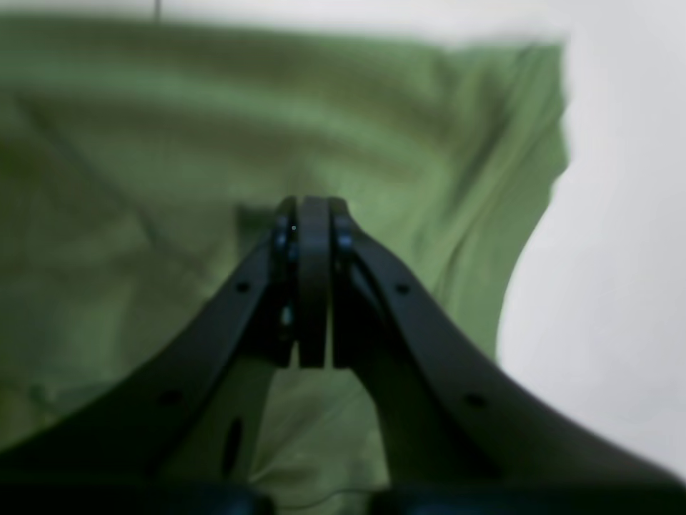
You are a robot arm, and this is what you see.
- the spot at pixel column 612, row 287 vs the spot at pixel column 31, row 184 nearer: spot at pixel column 31, row 184
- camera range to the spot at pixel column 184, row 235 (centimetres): 14
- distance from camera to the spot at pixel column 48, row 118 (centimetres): 12
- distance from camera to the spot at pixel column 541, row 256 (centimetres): 18
